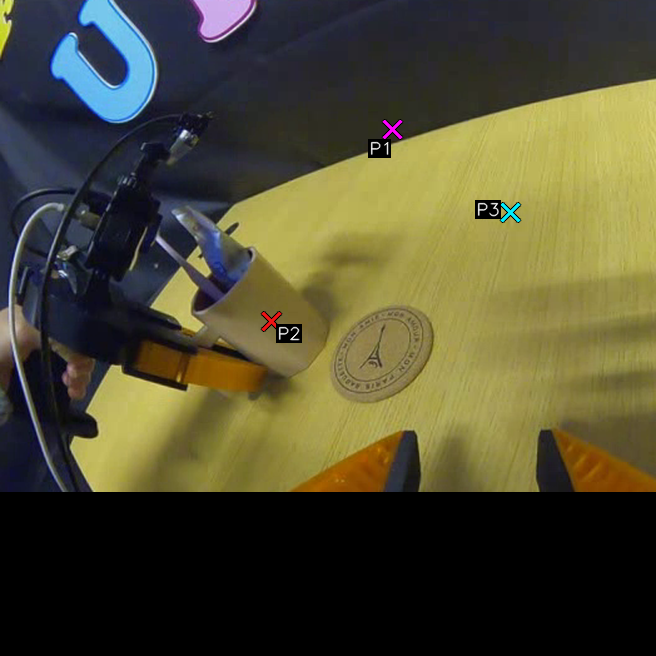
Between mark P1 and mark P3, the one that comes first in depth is mark P3.
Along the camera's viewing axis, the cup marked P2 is 32.0 centimeters out.
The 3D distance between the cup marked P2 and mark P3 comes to 22.6 centimeters.
